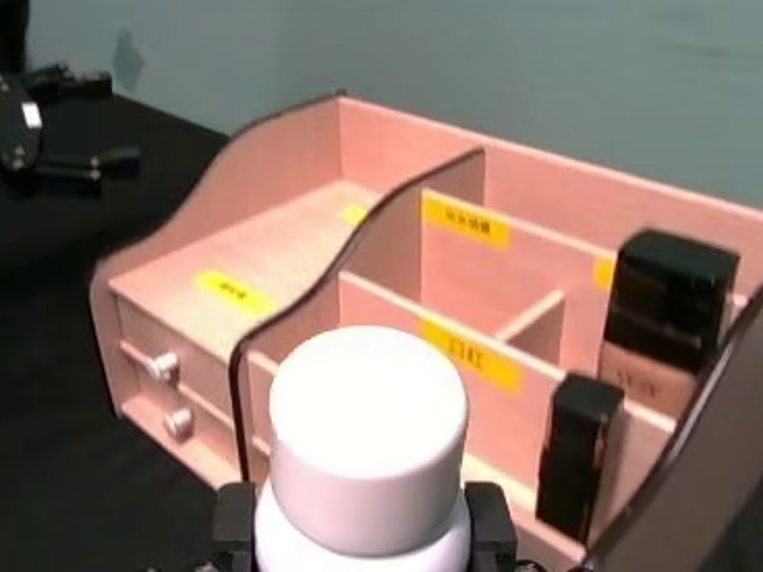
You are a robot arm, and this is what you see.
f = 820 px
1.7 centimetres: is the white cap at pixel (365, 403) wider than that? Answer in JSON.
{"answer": true}
